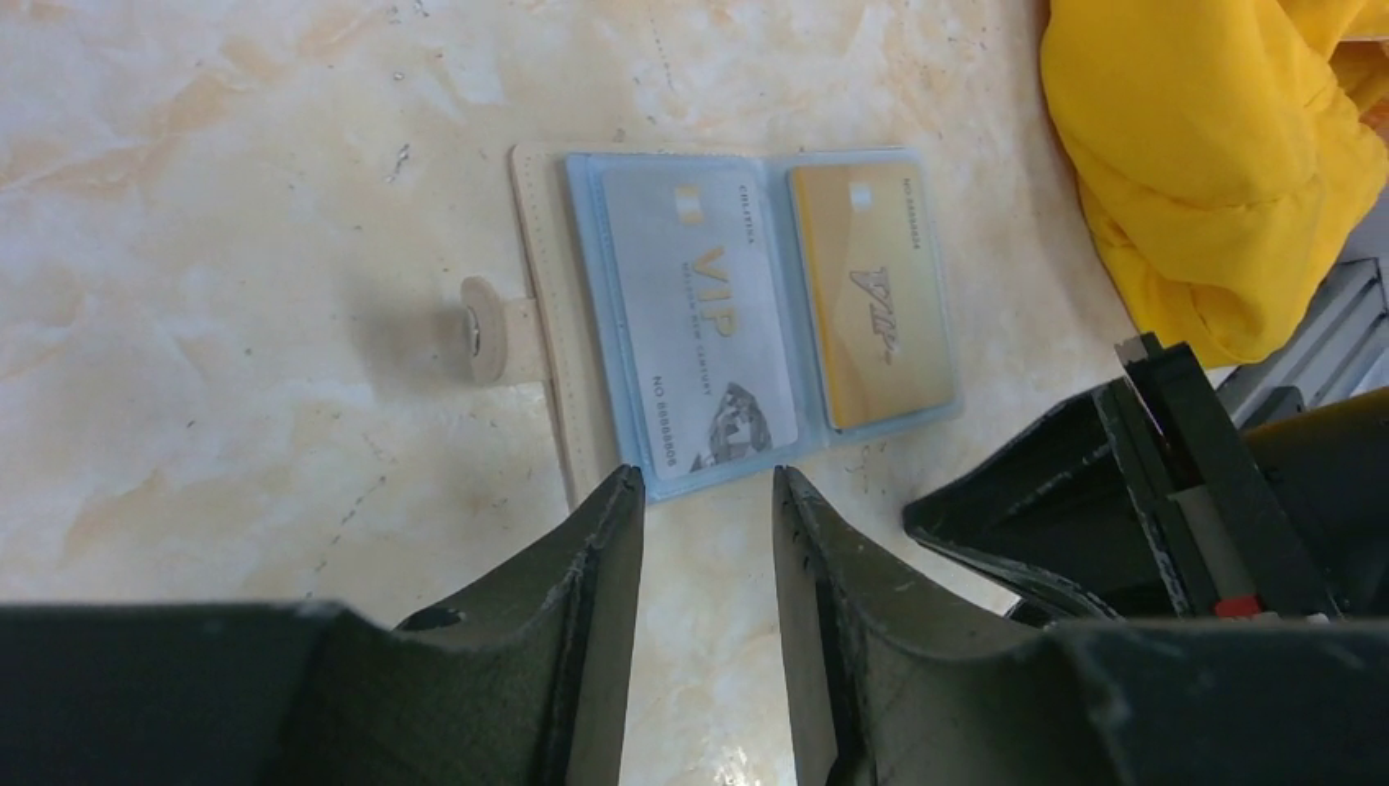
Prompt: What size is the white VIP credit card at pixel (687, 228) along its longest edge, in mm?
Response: 86

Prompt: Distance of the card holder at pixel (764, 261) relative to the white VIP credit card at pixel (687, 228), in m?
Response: 0.029

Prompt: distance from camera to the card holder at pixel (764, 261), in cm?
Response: 21.9

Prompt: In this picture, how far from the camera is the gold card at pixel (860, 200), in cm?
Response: 23.5

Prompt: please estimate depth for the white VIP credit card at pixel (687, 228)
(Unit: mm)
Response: 203

